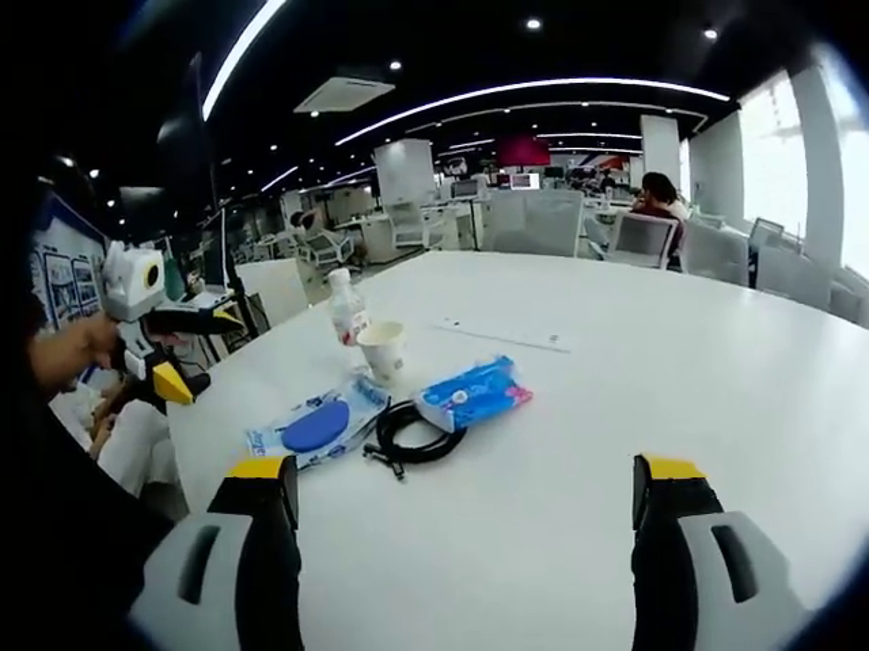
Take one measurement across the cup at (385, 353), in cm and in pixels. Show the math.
Real size ≈ 5.8 cm
Endpoints: (364, 353), (403, 353)
Size in the image = 403 − 364 = 39 px
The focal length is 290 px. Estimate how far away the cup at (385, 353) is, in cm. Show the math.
Distance = focal length × real size / size in the image = 290 × 5.8 / 39 = 43.1 cm
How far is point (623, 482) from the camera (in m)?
0.240
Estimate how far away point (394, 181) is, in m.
4.954
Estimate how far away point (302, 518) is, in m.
0.231
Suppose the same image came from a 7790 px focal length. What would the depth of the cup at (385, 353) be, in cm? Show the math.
Distance = focal length × real size / size in the image = 7790 × 5.8 / 39 = 1158.5 cm
